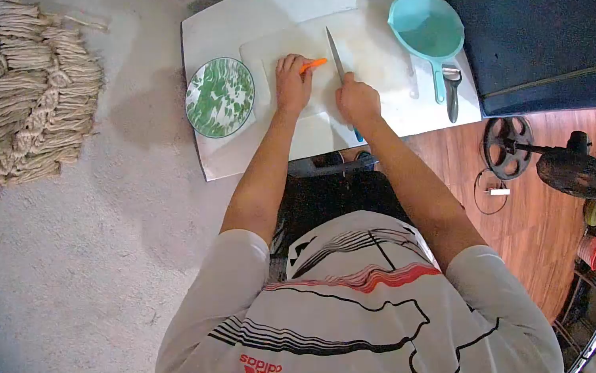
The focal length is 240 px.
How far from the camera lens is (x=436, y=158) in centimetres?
129.1

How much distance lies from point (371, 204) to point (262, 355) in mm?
454

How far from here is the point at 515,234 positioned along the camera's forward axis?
1.216 metres

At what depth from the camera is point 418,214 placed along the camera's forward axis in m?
0.365

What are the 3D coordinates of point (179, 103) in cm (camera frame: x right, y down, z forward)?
(-35.5, -23.8, 63.0)

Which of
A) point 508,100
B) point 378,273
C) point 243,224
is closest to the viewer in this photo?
point 378,273

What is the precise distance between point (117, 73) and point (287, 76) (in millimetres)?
420

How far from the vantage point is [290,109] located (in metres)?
0.502

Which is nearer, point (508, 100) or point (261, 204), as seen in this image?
point (261, 204)

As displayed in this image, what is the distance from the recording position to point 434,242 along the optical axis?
0.338 meters

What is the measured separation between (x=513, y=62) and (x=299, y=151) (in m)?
0.722

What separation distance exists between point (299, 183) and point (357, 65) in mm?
332

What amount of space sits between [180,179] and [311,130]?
380mm

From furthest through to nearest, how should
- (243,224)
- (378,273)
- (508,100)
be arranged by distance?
(508,100) > (243,224) > (378,273)

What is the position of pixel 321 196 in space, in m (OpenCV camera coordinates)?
(0.059, 0.024, 0.606)

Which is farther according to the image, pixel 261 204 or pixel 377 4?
pixel 377 4

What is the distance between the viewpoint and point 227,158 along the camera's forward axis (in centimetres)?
63.5

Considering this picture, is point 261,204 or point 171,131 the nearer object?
point 261,204

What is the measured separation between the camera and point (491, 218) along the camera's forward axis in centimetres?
126.7

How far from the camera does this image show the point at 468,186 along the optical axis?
4.178 ft

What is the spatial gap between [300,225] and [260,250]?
29.7 centimetres

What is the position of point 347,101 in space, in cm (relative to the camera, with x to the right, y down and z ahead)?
(10.3, -17.9, 48.5)

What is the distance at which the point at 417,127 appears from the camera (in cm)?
53.9
